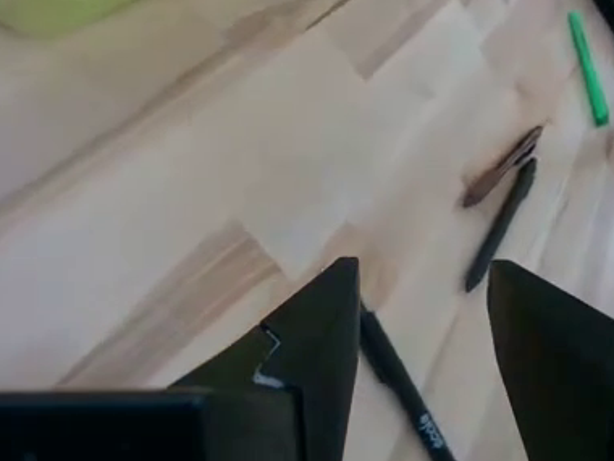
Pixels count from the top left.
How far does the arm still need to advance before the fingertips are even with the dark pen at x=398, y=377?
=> 11.1 cm.
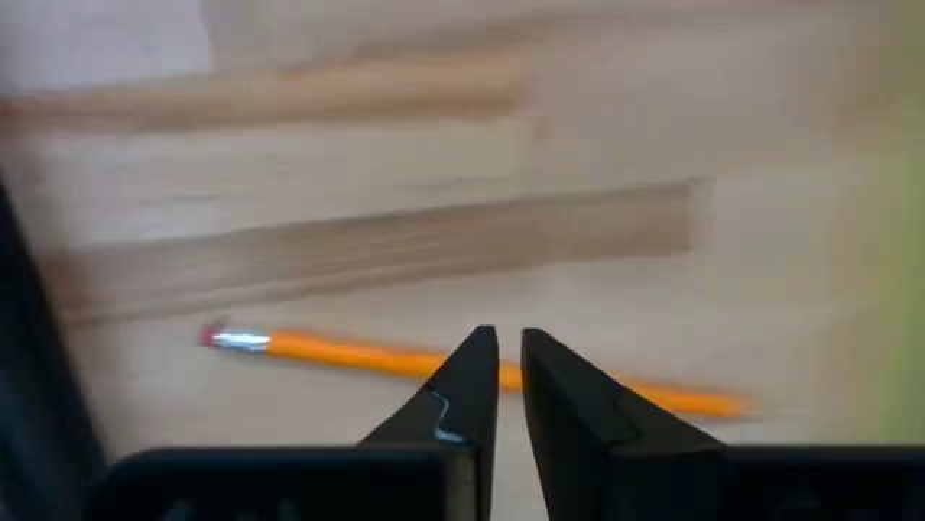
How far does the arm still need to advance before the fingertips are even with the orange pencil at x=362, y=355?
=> 3.7 cm.
